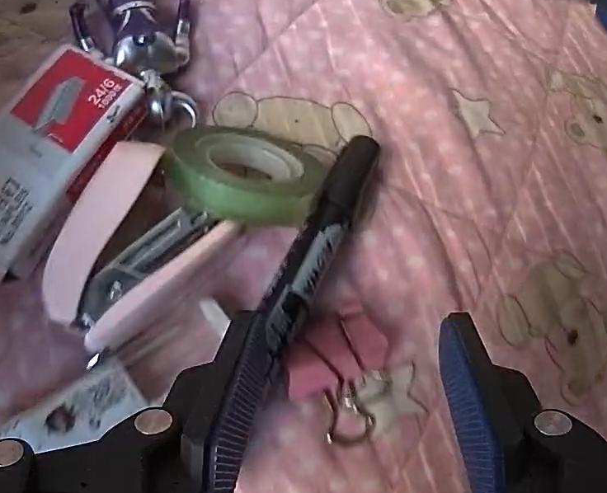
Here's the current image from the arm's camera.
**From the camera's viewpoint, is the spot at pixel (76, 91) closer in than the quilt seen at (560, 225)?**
Yes

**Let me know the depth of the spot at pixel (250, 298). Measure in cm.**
15.6 cm

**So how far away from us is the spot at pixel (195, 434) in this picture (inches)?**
3.1 in

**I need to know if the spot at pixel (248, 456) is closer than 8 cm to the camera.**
No

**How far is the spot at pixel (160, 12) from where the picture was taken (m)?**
0.180 m

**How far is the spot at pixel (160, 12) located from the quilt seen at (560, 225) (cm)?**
19.1 cm

